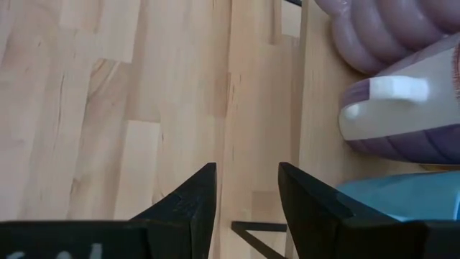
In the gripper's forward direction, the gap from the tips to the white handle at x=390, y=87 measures 4.7 cm.
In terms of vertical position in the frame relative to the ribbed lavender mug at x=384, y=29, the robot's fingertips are further down.
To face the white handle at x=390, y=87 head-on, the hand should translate 8.9 cm to the right and 3.1 cm up.
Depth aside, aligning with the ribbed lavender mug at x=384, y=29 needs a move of 11.6 cm to the right and 6.7 cm up.
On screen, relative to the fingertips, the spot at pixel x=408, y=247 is lower.
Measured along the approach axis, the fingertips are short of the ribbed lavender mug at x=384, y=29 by 11.0 cm.
